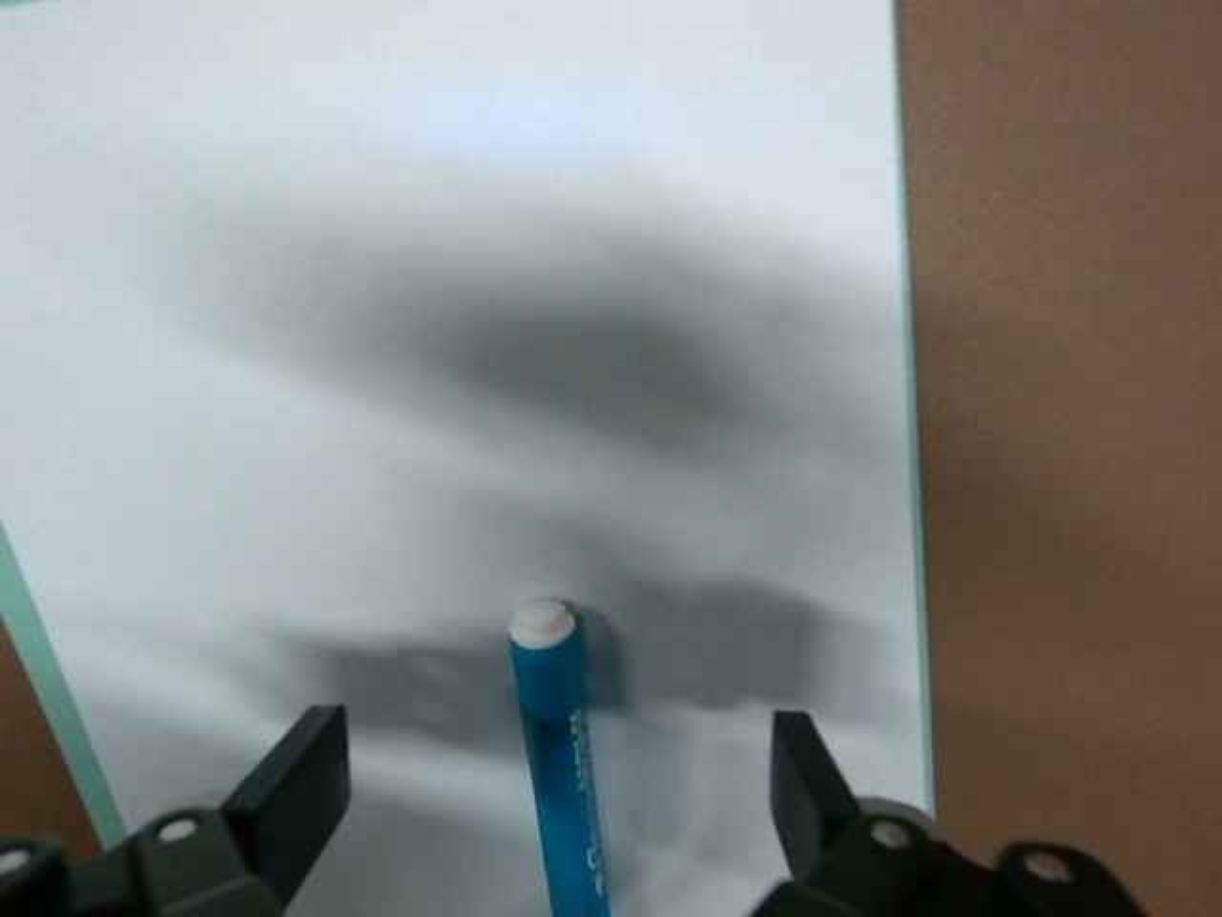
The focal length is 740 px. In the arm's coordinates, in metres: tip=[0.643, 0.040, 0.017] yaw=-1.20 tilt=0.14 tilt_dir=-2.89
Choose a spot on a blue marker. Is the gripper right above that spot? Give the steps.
Blue marker: at (558, 767)
Where the gripper would land: (568, 716)
Offset right in the image ~ -0.003 m
Offset up in the image ~ -0.014 m
Image right, in the arm's axes = (cos(yaw), sin(yaw)) = (cos(-1.20), sin(-1.20)) = (0.362, -0.932)
Image up, in the arm's axes = (-sin(yaw), cos(yaw)) = (0.932, 0.362)
Move = offset right * image right + offset up * image up = -0.003 * (0.362, -0.932) + (-0.014) * (0.932, 0.362) = (-0.014, -0.002) m
New position = tip + move = (0.643, 0.040) + (-0.014, -0.002) = (0.629, 0.038) m
Length of the move = sqrt((-0.014)**2 + (-0.002)**2) = 0.014 m
Lined up (within 0.02 m)? 0.014 < 0.02, so yes
